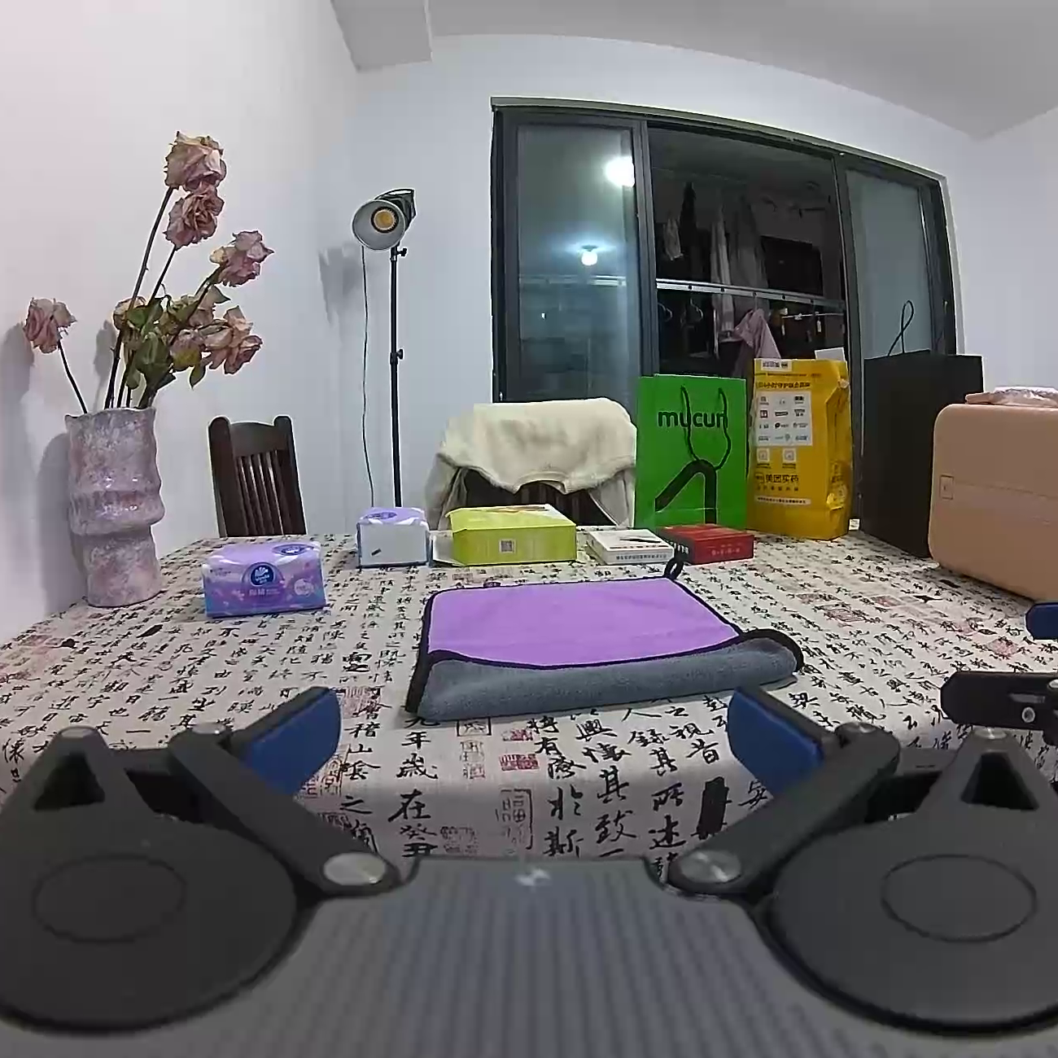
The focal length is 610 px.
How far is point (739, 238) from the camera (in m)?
2.967
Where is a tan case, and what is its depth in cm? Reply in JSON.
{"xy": [1038, 494], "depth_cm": 52.3}
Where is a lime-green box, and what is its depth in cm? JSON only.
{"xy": [487, 534], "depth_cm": 81.6}
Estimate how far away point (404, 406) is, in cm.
221.2
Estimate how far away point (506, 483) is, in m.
1.752
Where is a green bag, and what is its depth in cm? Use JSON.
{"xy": [690, 472], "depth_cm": 96.1}
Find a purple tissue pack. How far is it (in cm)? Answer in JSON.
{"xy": [278, 574], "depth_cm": 60.2}
